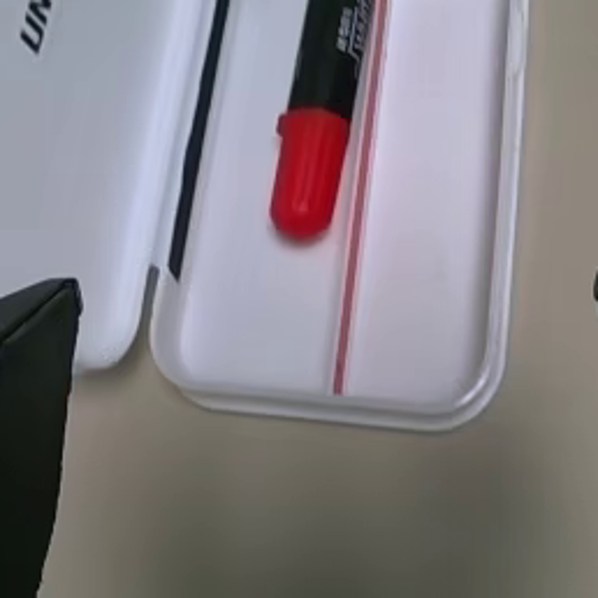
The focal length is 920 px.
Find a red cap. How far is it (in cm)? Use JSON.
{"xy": [316, 137], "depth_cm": 23.8}
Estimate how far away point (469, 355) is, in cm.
22.8
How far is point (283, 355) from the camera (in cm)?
24.0
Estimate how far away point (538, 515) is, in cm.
21.2
